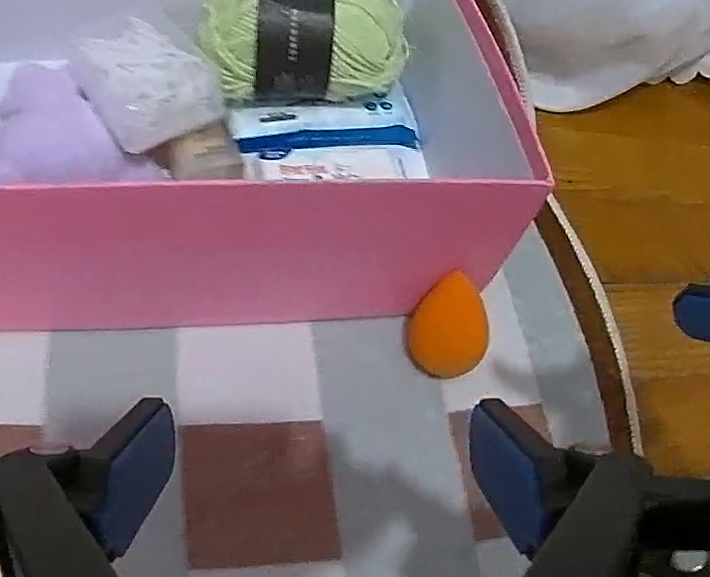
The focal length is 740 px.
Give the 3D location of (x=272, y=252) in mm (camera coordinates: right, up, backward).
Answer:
(-35, 15, -315)

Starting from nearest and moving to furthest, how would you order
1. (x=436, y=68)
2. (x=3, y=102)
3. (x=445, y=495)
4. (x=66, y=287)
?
(x=66, y=287) → (x=445, y=495) → (x=3, y=102) → (x=436, y=68)

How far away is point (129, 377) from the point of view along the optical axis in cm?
33.6

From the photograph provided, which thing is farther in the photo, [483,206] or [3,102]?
[3,102]

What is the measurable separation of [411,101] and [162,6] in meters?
0.169

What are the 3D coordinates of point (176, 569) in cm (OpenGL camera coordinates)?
(-7.4, -12.0, -29.3)

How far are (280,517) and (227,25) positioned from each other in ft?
0.840

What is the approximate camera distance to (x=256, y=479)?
32.5cm

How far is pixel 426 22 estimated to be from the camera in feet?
1.424

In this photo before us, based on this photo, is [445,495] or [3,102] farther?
[3,102]

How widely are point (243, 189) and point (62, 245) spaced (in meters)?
0.079

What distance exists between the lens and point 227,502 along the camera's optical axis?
31.6 cm

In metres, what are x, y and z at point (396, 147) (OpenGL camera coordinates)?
(0.026, 0.086, -0.450)

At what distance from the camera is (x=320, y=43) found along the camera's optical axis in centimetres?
38.4

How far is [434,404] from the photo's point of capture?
368 mm

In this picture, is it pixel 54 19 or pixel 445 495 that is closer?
pixel 445 495

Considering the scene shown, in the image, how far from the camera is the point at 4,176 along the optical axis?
34.4cm

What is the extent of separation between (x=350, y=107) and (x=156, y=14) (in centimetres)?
13.3

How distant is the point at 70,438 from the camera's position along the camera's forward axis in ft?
1.029

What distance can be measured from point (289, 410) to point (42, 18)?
0.912ft

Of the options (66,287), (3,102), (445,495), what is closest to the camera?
(66,287)

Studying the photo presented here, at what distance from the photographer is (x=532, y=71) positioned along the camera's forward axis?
50.3cm

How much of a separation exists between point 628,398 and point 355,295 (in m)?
0.169
